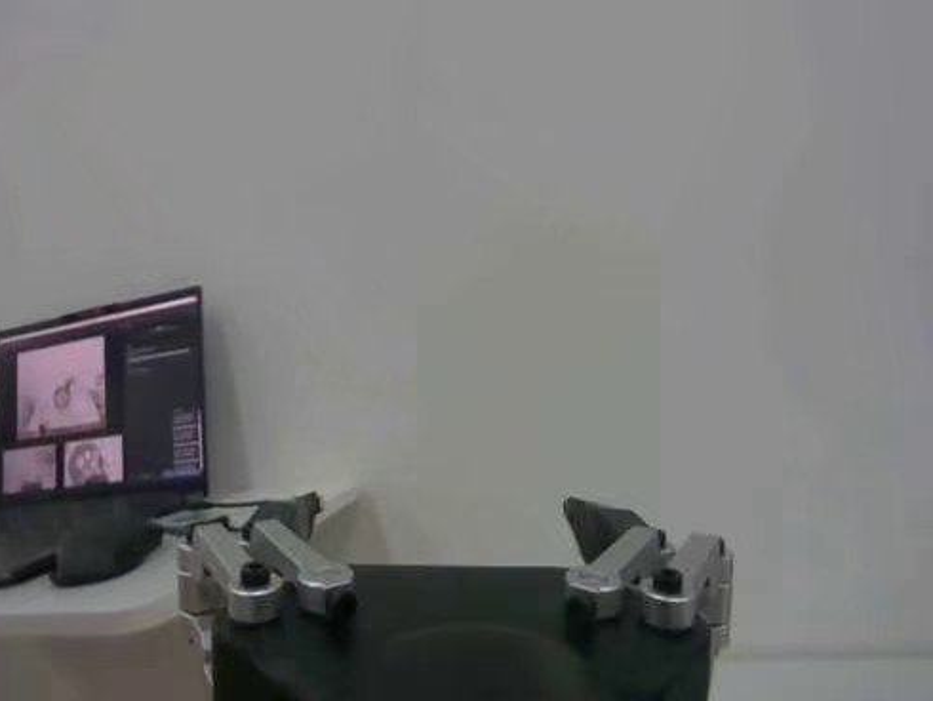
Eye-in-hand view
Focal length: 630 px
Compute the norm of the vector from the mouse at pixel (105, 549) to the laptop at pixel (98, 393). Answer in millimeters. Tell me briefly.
It comes to 362 mm.

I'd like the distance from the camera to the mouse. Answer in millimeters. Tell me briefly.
Somewhere near 462 mm.

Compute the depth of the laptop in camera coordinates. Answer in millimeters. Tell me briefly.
Estimated at 770 mm.

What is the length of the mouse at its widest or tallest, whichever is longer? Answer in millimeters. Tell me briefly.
I'd guess 77 mm.

